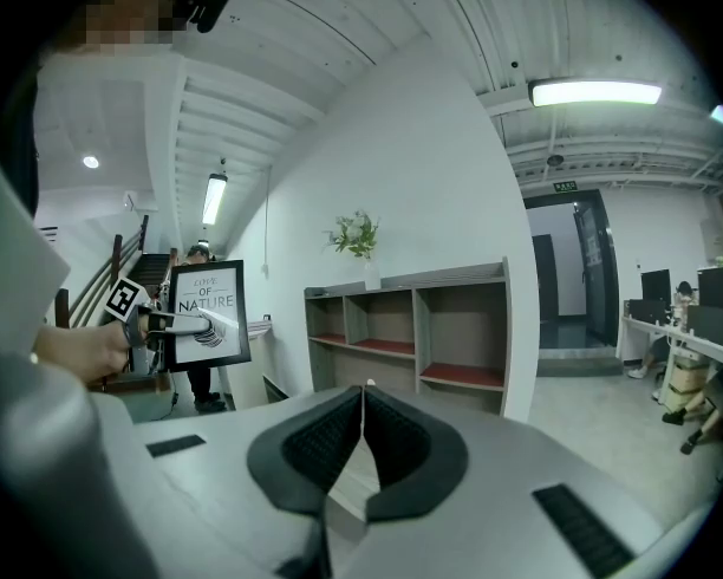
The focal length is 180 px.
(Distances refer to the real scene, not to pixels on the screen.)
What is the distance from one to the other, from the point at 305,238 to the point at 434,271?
0.924m

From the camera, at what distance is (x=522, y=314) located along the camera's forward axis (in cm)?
41.2

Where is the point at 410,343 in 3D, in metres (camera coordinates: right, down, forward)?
(0.190, 0.207, 0.656)

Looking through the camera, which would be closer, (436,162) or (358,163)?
(436,162)

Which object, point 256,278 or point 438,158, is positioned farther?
point 256,278

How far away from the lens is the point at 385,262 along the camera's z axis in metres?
0.743

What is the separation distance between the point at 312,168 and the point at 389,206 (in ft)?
2.775

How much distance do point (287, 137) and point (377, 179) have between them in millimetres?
1590

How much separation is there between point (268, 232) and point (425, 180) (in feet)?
5.394

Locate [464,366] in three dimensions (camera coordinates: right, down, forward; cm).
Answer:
(34.1, 25.3, 50.8)

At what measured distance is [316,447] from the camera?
0.060m

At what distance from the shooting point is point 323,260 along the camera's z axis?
3.425 ft

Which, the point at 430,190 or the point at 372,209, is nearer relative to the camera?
the point at 430,190

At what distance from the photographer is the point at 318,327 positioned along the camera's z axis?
0.968 meters

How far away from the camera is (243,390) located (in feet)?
3.803

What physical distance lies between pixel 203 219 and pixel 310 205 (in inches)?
85.53

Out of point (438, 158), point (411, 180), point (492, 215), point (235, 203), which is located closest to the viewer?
point (492, 215)

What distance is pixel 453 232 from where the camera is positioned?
554mm

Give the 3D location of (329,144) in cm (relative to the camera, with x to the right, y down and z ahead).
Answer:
(-22.4, -100.9, 103.9)

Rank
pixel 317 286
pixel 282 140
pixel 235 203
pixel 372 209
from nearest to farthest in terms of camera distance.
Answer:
pixel 372 209
pixel 317 286
pixel 282 140
pixel 235 203

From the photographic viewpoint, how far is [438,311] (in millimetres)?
588

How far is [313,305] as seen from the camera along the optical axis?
37.71 inches

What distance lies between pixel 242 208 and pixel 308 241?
96.61 inches
